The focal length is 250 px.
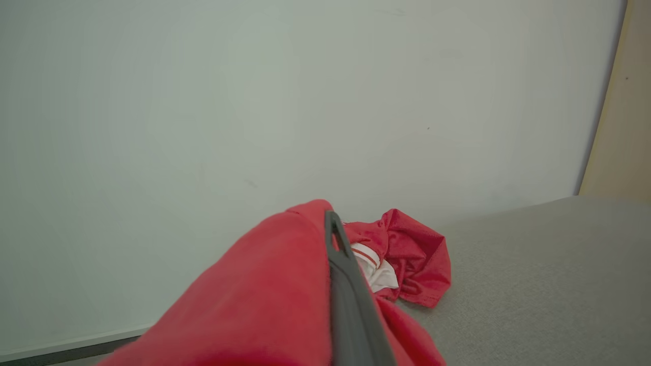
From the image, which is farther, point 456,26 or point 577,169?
point 577,169

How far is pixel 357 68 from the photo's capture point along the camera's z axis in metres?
0.616

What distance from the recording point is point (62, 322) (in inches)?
23.60

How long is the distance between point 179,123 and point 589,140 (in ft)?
4.849

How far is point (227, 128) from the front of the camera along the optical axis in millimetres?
576

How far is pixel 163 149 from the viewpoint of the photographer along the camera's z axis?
1.805ft

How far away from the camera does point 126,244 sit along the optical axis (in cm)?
58.9

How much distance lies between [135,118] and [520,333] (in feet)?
2.444

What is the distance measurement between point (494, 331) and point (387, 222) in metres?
0.178

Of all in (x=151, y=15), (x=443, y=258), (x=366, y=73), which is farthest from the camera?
(x=366, y=73)

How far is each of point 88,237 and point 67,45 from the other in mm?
404

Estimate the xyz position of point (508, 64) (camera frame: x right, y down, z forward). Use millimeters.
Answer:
(562, -428, 728)

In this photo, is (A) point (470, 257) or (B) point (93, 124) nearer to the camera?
(A) point (470, 257)

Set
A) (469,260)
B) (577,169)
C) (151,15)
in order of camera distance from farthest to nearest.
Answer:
(577,169) > (151,15) > (469,260)

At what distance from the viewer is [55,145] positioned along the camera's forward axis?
48.6 cm

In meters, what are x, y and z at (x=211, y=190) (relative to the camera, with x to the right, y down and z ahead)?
(-0.278, -0.034, 0.610)

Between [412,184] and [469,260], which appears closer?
[469,260]

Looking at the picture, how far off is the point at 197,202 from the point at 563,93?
4.088 feet

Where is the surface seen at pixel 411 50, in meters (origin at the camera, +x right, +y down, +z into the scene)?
(0.229, -0.404, 0.639)

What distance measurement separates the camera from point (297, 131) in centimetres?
62.6

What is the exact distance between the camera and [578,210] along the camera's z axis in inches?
21.70

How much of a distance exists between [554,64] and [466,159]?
0.443 metres

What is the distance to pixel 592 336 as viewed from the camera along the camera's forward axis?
252 millimetres
